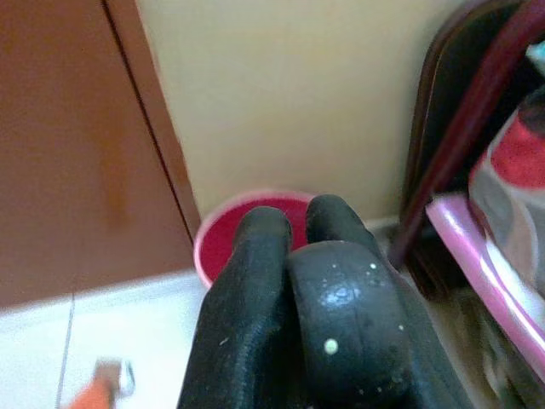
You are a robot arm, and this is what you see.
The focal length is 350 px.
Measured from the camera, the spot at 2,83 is 46cm away.
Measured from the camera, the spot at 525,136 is 46cm away.
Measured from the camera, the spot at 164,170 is 64cm away.
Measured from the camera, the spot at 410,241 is 78cm away.
